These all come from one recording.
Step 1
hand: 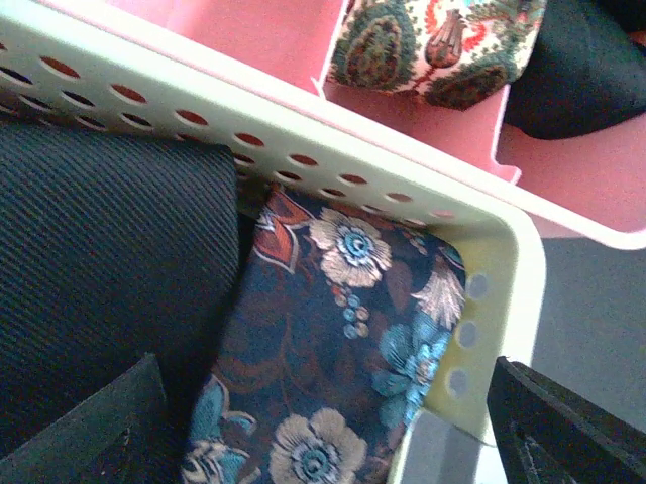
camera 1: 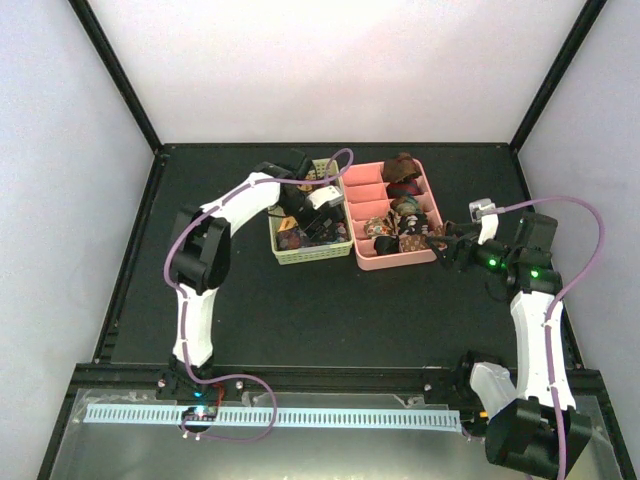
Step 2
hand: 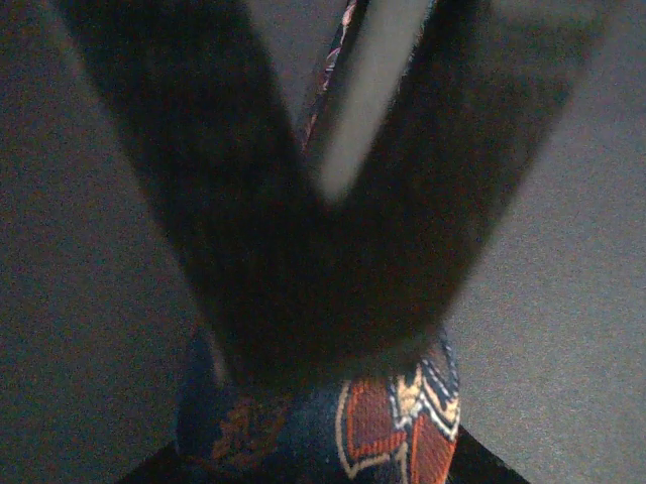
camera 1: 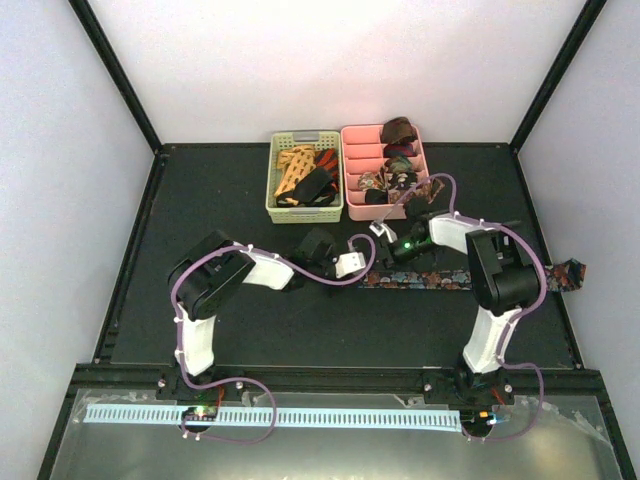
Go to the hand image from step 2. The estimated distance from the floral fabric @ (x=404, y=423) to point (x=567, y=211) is ten centimetres.
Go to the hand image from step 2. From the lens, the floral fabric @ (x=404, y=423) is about five centimetres away.
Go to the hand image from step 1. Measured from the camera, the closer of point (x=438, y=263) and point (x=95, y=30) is point (x=95, y=30).
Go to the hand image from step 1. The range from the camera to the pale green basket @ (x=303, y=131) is nine centimetres.
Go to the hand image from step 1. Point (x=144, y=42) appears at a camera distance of eight centimetres.
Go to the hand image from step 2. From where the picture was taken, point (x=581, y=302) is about eleven centimetres away.
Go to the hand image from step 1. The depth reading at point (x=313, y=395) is ten centimetres.
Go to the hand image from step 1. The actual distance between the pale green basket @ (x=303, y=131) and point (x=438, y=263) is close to five centimetres.
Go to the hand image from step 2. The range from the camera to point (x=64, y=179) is thirteen centimetres.
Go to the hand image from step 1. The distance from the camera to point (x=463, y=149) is fourteen centimetres.
